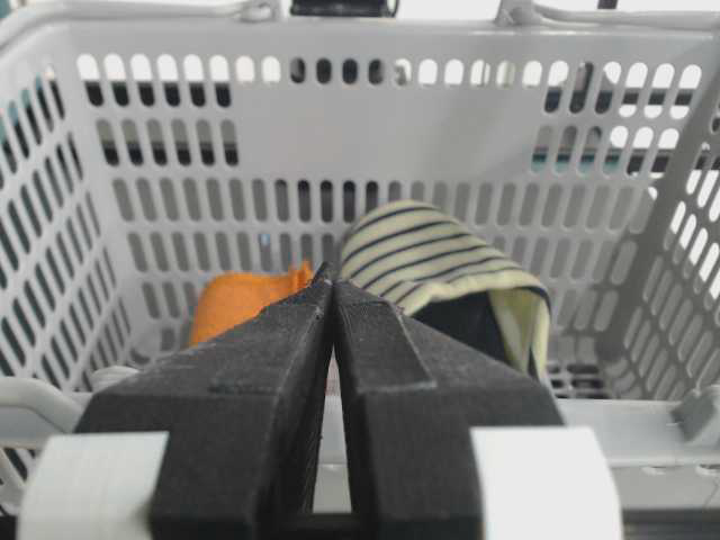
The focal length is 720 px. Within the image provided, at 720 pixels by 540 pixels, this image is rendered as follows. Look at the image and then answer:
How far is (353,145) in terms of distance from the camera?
48.0 centimetres

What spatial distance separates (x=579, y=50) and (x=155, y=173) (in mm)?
288

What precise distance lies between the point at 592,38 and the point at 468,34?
0.244 feet

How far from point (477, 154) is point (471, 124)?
2.4 centimetres

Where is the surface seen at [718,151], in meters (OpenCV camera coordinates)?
(0.230, -0.071, 0.440)

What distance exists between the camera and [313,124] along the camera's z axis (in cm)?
46.9

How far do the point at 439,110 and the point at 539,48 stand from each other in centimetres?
7.2

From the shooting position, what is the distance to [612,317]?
0.565 meters

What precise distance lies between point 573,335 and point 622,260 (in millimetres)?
76

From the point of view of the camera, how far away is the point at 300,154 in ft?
1.589

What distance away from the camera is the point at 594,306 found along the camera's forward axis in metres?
0.569

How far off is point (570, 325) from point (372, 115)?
0.249 meters

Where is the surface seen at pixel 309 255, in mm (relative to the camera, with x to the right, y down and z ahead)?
(-29, -7, 549)

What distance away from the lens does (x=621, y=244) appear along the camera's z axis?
0.541m

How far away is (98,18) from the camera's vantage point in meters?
0.419

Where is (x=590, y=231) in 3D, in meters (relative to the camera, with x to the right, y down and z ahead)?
(0.181, -0.026, 0.532)

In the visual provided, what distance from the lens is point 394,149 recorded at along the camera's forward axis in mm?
482

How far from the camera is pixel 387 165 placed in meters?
0.491
